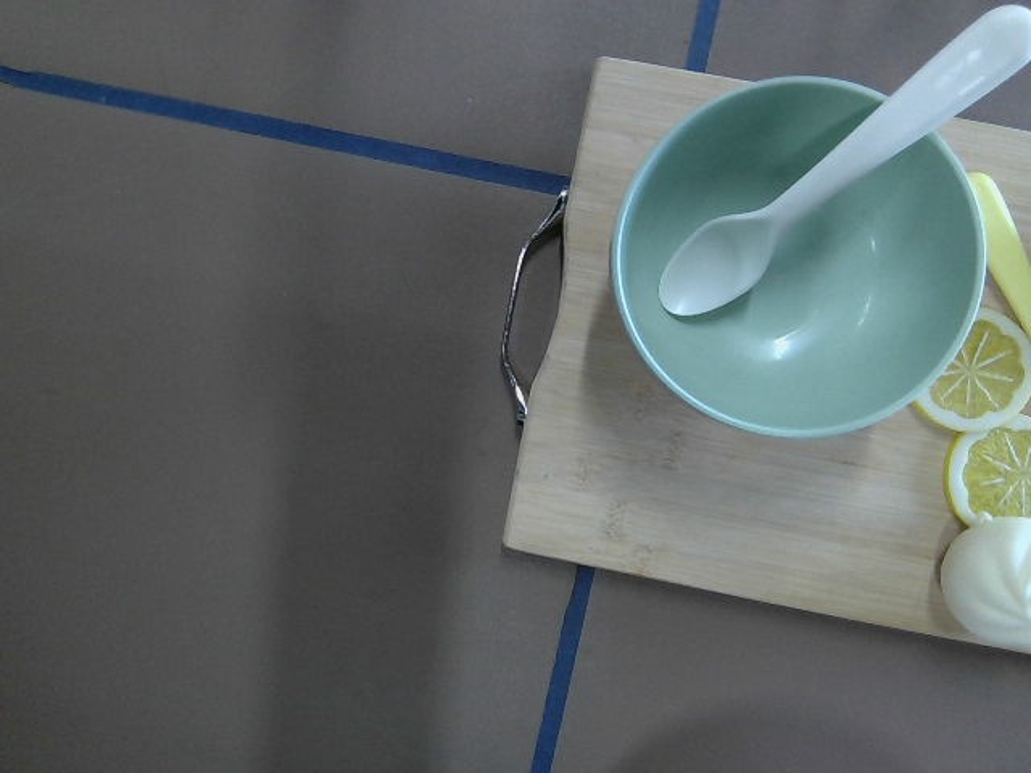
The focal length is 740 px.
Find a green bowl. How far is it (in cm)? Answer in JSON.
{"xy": [857, 318], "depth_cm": 32.0}
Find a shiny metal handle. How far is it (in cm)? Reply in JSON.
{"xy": [550, 226], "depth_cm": 36.5}
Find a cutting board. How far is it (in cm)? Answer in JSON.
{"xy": [635, 483], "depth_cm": 35.9}
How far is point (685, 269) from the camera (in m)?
0.33
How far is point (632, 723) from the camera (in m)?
0.37
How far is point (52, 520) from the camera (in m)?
0.38
